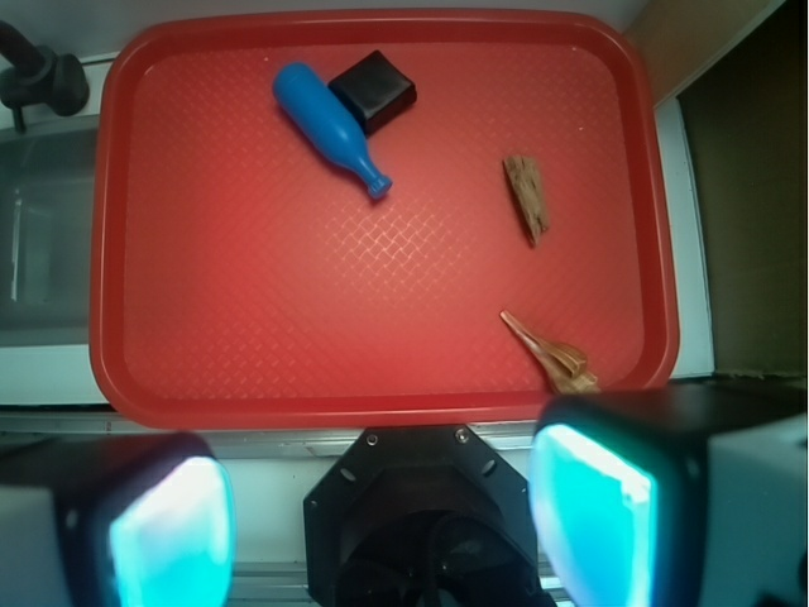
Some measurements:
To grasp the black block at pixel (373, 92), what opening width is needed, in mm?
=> It measures about 47 mm.
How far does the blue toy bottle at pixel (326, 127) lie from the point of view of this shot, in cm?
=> It's roughly 28.3 cm from the lens.
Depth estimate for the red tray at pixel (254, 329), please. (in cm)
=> It's 29.7 cm away.
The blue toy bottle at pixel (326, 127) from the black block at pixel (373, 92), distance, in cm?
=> Roughly 4.4 cm in a straight line.
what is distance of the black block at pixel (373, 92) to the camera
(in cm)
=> Around 29.2 cm.
